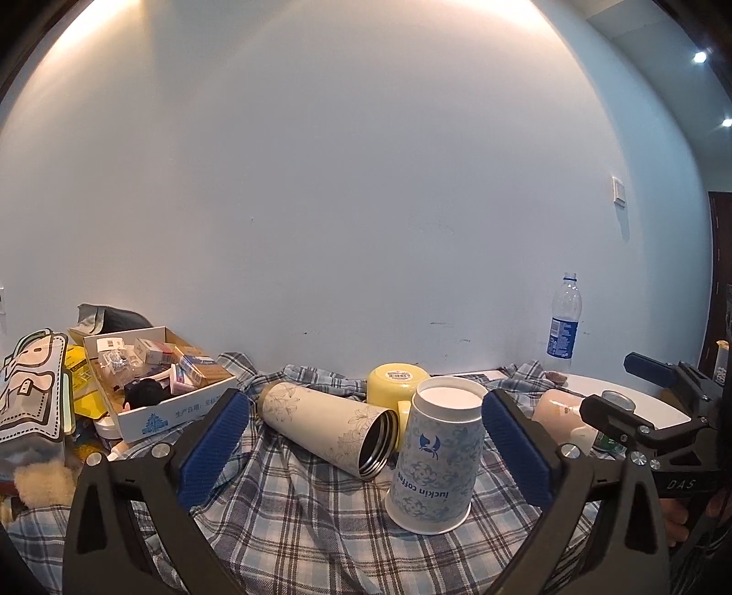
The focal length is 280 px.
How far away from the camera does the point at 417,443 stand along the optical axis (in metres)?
0.191

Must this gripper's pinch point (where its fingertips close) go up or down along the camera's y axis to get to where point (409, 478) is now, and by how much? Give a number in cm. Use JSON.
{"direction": "down", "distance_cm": 10.2}

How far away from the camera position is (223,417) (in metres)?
0.086

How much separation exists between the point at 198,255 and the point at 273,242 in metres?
0.146

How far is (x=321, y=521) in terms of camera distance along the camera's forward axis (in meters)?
0.189

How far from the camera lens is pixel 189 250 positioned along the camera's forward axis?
432 millimetres

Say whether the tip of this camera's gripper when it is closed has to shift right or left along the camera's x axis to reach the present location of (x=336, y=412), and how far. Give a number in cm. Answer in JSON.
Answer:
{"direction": "left", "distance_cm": 3.0}

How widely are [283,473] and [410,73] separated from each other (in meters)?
0.735

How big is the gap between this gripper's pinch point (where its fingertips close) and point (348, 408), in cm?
16.3

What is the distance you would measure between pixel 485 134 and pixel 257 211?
50.2 centimetres

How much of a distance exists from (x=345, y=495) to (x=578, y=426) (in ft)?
0.903

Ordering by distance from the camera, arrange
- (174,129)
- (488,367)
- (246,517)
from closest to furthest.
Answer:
(246,517) → (174,129) → (488,367)

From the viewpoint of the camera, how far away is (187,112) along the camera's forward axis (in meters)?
0.374

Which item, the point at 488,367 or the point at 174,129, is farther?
the point at 488,367

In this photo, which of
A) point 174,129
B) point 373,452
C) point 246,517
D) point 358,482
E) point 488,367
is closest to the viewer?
point 246,517

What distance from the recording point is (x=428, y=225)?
19.91 inches

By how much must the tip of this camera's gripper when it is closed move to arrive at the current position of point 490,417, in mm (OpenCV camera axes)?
(51, 9, -31)

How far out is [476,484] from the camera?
24.7cm

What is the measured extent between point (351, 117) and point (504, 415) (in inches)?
21.25

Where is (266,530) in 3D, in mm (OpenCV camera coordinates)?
(-87, 197, 181)

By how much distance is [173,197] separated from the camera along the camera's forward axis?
40.6cm

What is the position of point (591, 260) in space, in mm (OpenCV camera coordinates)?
(650, -140, 606)

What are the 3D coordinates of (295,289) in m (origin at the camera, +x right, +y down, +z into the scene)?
(-0.122, -0.034, 0.483)

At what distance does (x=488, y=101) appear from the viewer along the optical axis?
47.9 centimetres

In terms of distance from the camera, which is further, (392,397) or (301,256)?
(301,256)

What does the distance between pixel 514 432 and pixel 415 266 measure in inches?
17.91

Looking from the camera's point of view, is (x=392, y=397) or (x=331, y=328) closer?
(x=392, y=397)
